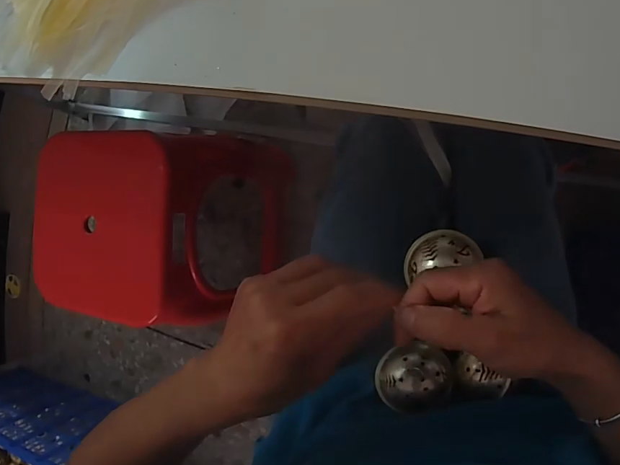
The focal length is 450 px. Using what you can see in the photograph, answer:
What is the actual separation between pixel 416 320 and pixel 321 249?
0.605ft

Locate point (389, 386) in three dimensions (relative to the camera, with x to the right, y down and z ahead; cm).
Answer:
(5.8, 12.2, 32.9)

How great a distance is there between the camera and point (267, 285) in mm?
225

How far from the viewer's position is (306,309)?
0.205 metres

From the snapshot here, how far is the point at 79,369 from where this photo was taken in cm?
115.8

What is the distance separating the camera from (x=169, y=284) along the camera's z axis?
1.906 ft

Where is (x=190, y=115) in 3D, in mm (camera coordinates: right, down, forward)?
(-291, -271, 1015)

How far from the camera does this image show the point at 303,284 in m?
0.222

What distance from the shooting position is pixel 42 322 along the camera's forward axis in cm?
118.3

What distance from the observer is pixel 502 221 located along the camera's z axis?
1.175ft

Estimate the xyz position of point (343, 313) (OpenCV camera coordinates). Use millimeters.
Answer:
(15, 38, 206)

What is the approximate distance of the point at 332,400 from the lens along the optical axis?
0.354 m

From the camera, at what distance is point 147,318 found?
592 mm
